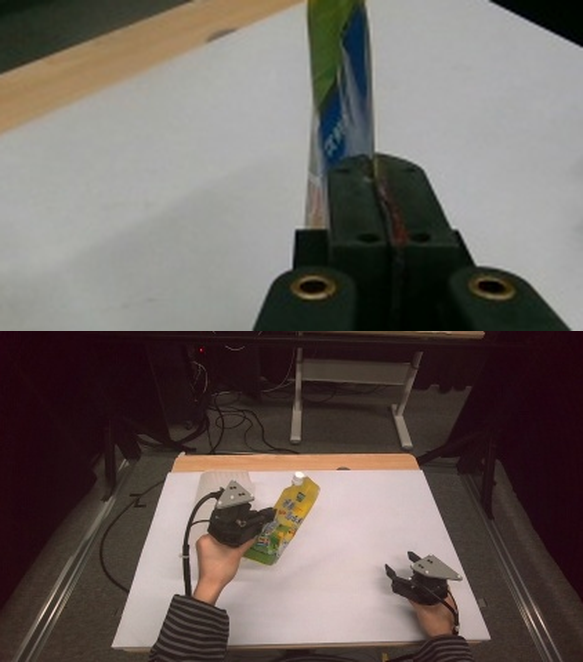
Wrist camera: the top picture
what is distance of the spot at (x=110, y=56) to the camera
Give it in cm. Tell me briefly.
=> Maybe 48.7 centimetres.
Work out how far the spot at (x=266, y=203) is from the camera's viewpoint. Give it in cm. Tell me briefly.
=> I'd say 36.2 centimetres.
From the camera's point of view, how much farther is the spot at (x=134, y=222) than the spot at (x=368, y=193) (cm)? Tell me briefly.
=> It's 24.6 centimetres farther away.
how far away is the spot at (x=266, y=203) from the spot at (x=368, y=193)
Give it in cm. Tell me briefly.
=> Looks like 26.4 centimetres.
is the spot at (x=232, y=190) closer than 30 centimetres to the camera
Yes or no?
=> no
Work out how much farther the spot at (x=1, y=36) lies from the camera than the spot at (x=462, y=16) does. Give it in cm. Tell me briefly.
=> Just about 97.1 centimetres.
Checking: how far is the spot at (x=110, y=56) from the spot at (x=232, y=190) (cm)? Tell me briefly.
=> Just about 20.4 centimetres.
